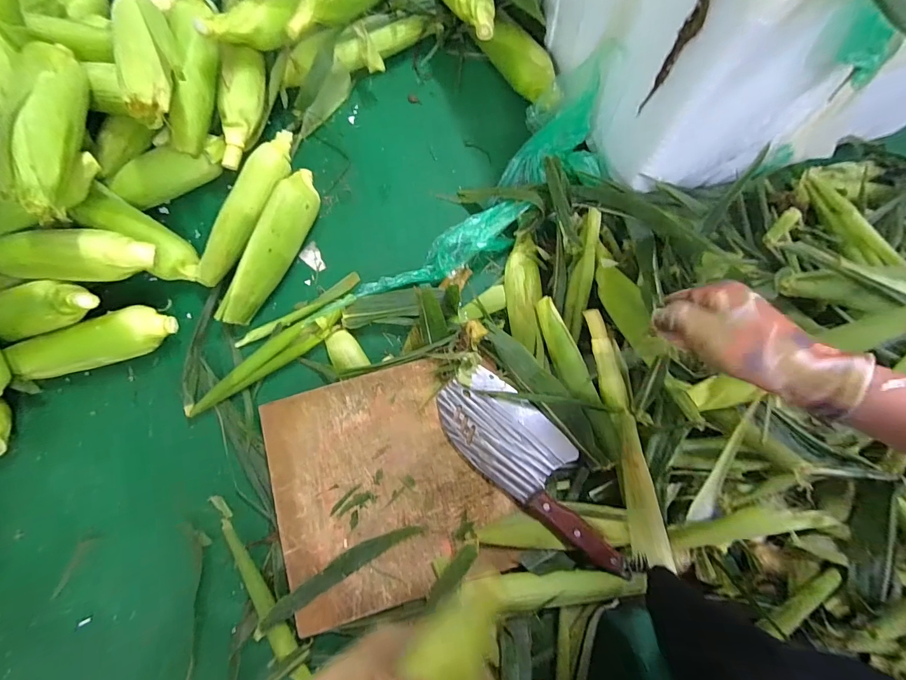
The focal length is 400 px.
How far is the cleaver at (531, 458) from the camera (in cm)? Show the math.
Endpoints: (436, 399), (629, 572)
Physical size ≈ 30.4 cm
Apparent size = √((629 - 436)² + (572 - 399)²) = 259 px
Distance = focal length × physical size / apparent size = 400 × 30.4 / 259 = 46.9 cm
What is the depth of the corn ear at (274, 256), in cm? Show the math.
Endpoints: (311, 171), (231, 324)
Physical size ≈ 23.4 cm
Apparent size = √((311 - 231)² + (324 - 171)²) = 173 px
Distance = focal length × physical size / apparent size = 400 × 23.4 / 173 = 54.1 cm
